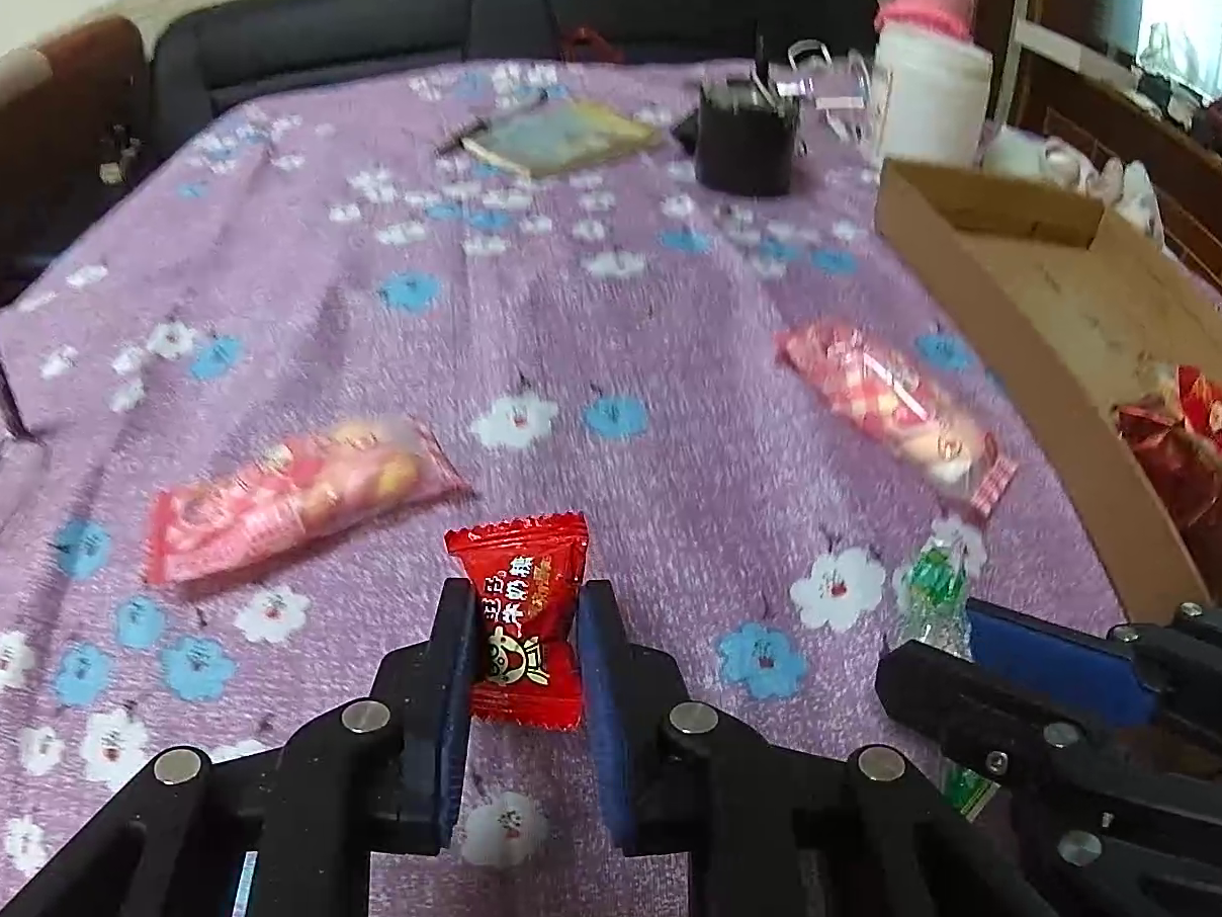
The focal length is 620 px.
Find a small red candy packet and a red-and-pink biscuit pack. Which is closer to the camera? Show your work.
Small red candy packet: pixel (527, 616), depth ~ 11.5 cm
Red-and-pink biscuit pack: pixel (299, 495), depth ~ 16.2 cm
Compare the depths: 11.5 < 16.2
Answer: small red candy packet
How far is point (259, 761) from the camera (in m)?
0.072
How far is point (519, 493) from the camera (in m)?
0.178
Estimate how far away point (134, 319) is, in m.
0.255
